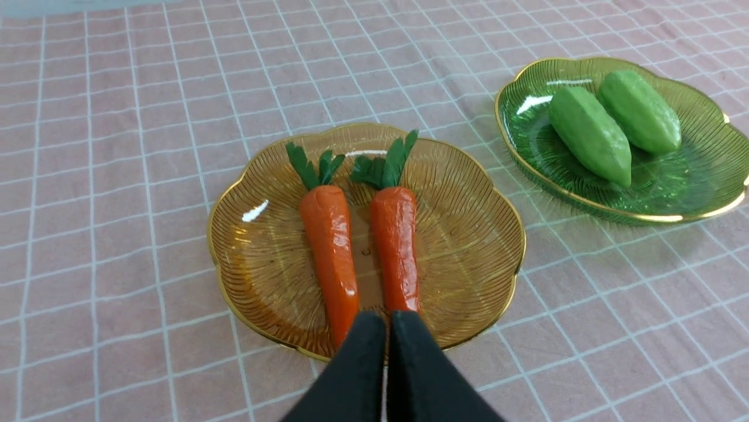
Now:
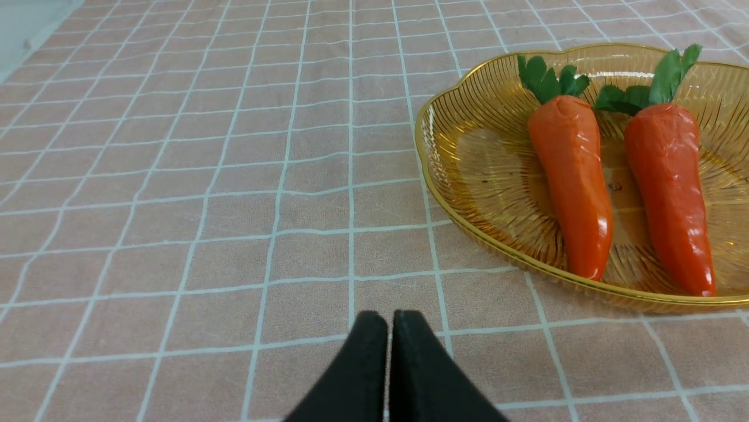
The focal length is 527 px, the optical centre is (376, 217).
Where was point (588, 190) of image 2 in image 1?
[340, 276]
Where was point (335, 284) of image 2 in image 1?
[157, 385]
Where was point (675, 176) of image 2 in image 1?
[397, 252]
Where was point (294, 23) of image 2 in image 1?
[76, 87]
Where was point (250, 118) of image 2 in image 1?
[49, 217]
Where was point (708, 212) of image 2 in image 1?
[426, 267]
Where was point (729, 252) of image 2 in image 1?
[436, 299]
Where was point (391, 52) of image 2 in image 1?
[179, 120]
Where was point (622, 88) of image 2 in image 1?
[370, 158]
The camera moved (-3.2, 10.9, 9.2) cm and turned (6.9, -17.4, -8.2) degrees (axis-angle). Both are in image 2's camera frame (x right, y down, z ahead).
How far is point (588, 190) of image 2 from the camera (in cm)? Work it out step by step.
Same point in image 1: (340, 276)
Lens distortion: small
Corrected for the turn = (340, 276) rotated by (-6.9, 17.4, 8.2) degrees = (490, 350)
Disparity in y = 350 − 190 = 160 px
Pixels from centre = 350 − 217 = 133 px
Depth = (focal length × move down − pixels from centre × move ahead) ÷ disparity = (527 × 10.9 − 133 × 9.2) ÷ 160 = (5744.3 − 1223.6) ÷ 160 = 4520.7 ÷ 160 = 28.3 cm
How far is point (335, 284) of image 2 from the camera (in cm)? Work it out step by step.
Same point in image 1: (157, 385)
Lens distortion: small
Corrected for the turn = (157, 385) rotated by (-6.9, 17.4, 8.2) degrees = (298, 420)
Disparity in y = 420 − 284 = 136 px
Pixels from centre = 420 − 217 = 203 px
Depth = (focal length × move down − pixels from centre × move ahead) ÷ disparity = (527 × 10.9 − 203 × 9.2) ÷ 136 = (5744.3 − 1867.6) ÷ 136 = 3876.7 ÷ 136 = 28.5 cm
